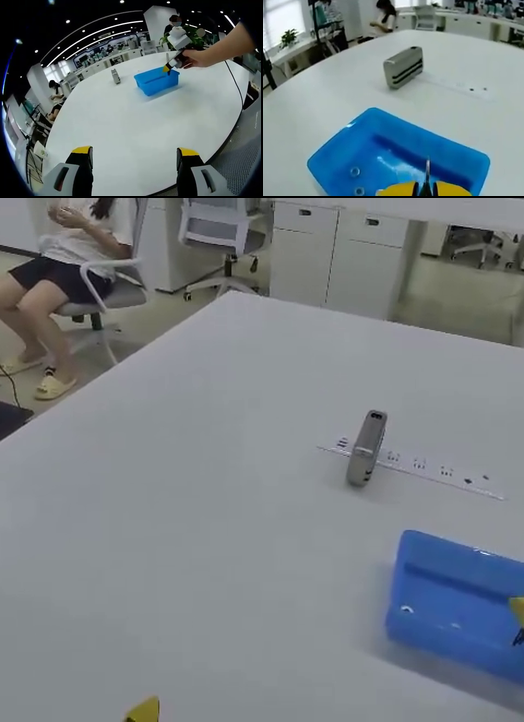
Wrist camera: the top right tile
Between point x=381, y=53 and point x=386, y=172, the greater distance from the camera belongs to point x=381, y=53.
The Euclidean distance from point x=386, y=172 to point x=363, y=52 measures 57.6cm.
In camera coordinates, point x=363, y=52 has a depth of 65.8cm.
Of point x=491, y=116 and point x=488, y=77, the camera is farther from point x=488, y=77.
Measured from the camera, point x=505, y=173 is 14.0cm away.
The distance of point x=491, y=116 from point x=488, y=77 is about 16.4cm.
